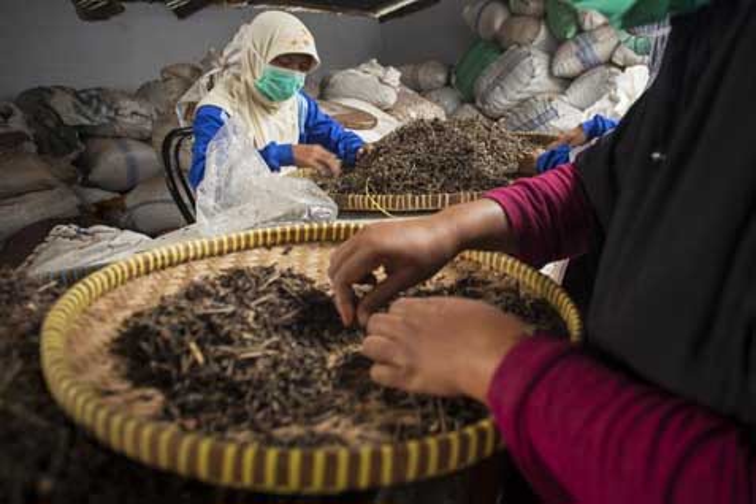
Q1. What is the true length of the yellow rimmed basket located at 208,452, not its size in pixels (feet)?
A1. 2.2

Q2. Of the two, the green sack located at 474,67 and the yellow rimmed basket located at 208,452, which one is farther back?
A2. green sack

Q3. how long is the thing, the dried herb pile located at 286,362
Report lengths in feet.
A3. 2.1

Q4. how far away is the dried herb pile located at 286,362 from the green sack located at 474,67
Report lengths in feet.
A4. 12.5

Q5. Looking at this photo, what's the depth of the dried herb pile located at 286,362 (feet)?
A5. 4.5

